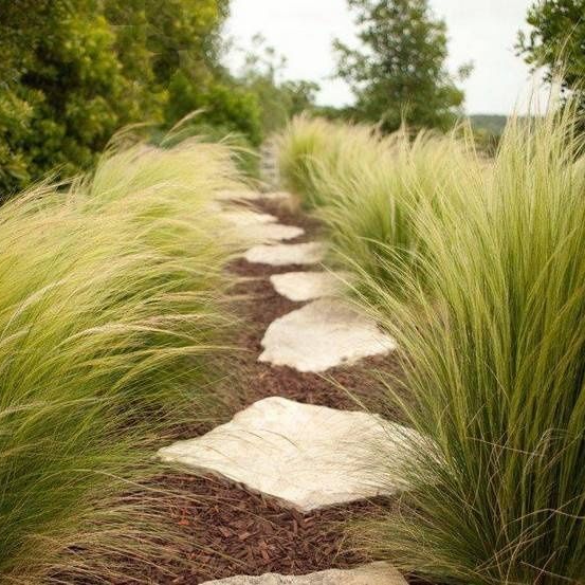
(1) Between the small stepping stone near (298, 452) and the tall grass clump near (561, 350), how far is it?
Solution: The distance from the tall grass clump near (561, 350) to the small stepping stone near (298, 452) is 0.60 metres.
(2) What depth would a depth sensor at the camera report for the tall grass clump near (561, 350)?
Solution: Relative to the camera, the tall grass clump near (561, 350) sits at a depth of 1.10 metres.
